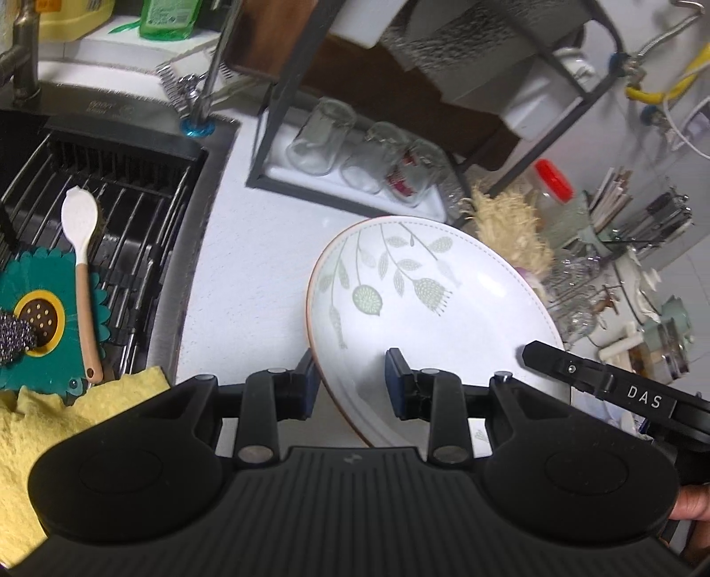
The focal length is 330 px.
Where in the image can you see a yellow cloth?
(53, 422)

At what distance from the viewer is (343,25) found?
0.691 ft

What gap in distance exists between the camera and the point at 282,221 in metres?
0.34

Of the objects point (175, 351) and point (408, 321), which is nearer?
point (408, 321)

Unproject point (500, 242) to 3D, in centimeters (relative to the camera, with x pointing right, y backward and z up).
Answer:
(17.5, -36.9, 4.4)

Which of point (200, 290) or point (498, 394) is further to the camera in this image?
point (200, 290)

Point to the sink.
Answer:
(107, 213)

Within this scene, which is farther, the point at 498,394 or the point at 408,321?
the point at 408,321

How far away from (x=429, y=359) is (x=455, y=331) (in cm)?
3.2

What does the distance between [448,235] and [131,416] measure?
22.1 centimetres

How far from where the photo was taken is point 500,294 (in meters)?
0.23

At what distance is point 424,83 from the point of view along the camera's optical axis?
0.34m

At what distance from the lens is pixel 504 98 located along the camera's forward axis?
296 millimetres

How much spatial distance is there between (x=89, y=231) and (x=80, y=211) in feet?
0.09

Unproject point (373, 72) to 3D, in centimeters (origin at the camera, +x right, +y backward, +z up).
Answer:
(2.2, -32.6, 23.6)

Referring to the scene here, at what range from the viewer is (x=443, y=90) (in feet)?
0.92

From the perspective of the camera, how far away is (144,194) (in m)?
0.35

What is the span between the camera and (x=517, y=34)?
0.21m

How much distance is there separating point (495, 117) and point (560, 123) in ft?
0.33

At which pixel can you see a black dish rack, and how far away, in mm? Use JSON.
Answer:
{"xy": [355, 147], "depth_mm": 406}
